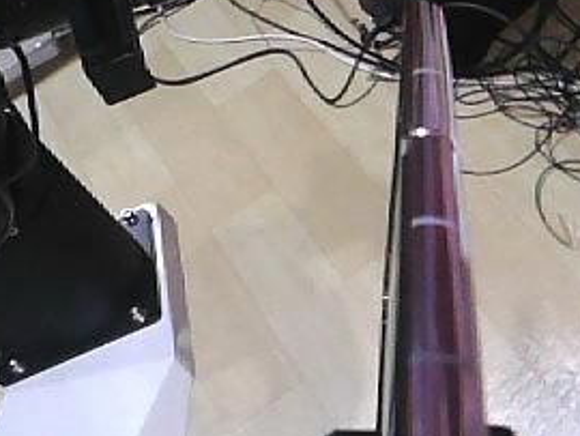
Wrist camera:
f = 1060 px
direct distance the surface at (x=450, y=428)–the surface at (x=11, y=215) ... 37.5cm
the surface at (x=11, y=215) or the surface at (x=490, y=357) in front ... the surface at (x=11, y=215)
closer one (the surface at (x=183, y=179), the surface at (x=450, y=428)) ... the surface at (x=450, y=428)
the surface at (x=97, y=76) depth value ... 41.7cm
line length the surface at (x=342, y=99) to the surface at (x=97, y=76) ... 136.4cm
